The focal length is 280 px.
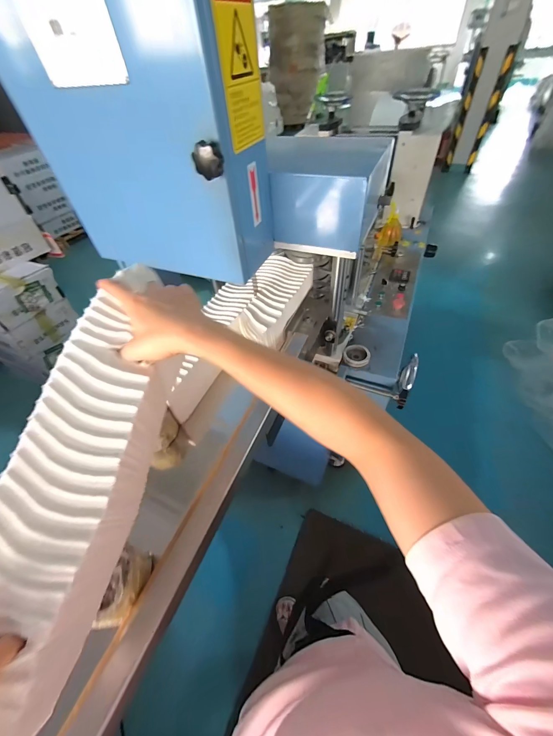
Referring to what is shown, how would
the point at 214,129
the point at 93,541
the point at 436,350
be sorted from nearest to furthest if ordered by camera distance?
the point at 93,541 < the point at 214,129 < the point at 436,350

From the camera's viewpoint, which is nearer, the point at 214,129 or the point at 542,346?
the point at 214,129

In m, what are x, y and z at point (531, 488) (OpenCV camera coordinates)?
(1.065, 0.504, 1.179)

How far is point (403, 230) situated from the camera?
54.46 inches

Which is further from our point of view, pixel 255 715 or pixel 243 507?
pixel 243 507

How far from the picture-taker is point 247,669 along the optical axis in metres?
0.97

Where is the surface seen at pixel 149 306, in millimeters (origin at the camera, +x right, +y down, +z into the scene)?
(-120, -58, 267)

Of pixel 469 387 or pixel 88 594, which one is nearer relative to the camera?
pixel 88 594

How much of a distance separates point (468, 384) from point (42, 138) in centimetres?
175.0

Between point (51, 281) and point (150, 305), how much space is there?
1686 millimetres

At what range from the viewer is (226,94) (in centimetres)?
38.5

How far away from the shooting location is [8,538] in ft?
0.69

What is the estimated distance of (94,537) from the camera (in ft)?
0.72

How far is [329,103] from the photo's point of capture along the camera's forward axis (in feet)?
4.18

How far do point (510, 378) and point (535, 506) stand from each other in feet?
1.90

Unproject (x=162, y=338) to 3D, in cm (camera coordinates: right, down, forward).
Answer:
(-10.8, -2.8, 26.7)

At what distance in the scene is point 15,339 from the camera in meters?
1.46

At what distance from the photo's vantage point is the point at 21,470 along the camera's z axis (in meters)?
0.23

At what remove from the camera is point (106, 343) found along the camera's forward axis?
0.29m

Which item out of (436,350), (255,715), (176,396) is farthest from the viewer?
(436,350)

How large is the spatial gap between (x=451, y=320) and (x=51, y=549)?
5.690 ft

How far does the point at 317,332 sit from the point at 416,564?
1.867 ft

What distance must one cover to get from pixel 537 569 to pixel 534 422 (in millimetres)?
1653
